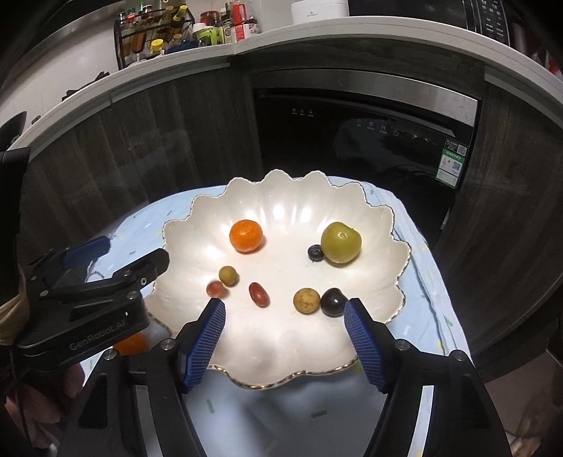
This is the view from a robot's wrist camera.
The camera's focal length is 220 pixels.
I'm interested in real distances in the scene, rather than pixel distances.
### How far do you reckon the spot at (234, 333) is from the spot at (309, 278)?
roughly 0.106 meters

### Depth reading at the spot at (147, 223)?
roughly 0.375 meters

### From the spot at (147, 223), how far is the spot at (374, 114)?
roughly 0.497 meters

### Depth reading at the spot at (326, 281)?
roughly 0.246 meters

### Estimate the distance from the camera to the spot at (309, 278).
roughly 0.252 meters

### How far does the camera sit from the spot at (414, 206)?
roughly 0.391 meters

### Tell which is farther away: the spot at (234, 333) or the spot at (221, 176).
the spot at (221, 176)

